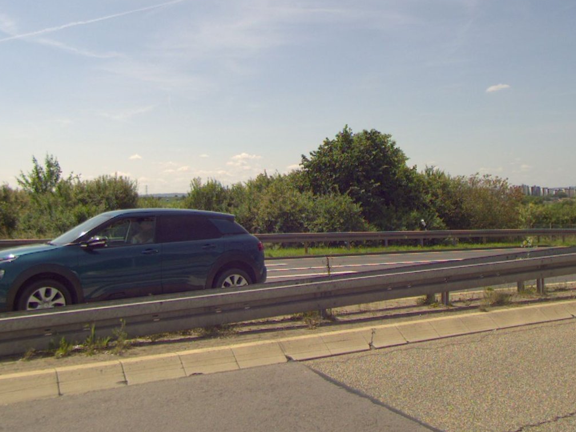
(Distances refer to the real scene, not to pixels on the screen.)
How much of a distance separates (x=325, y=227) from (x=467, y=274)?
17.1 meters

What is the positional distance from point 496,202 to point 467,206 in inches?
128

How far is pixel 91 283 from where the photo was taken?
7.17m

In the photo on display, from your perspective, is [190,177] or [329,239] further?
[190,177]

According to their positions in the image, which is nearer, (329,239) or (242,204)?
(329,239)

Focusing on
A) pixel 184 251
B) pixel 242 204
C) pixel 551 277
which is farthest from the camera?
pixel 242 204

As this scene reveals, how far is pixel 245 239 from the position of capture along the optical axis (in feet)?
27.7

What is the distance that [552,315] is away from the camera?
746 cm

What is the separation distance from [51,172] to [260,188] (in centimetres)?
1072

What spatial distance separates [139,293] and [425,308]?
11.4 feet

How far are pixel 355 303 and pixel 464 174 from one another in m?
26.3

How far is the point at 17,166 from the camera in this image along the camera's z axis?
26.7 metres

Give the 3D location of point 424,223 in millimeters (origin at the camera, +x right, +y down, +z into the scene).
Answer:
(6376, 326, 26572)

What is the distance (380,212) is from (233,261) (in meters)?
18.6

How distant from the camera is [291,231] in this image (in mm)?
20840

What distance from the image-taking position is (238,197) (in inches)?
1117

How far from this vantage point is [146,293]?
228 inches

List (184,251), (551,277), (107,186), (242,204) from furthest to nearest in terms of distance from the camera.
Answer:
(242,204) > (107,186) > (551,277) > (184,251)

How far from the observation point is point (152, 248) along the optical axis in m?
7.59

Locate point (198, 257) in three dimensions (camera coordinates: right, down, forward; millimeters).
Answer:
(-1269, 563, 7949)

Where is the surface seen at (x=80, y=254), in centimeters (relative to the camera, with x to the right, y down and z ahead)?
(-265, 48, 711)

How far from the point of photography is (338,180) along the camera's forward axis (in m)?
27.1

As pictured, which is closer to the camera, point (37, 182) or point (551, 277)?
point (551, 277)
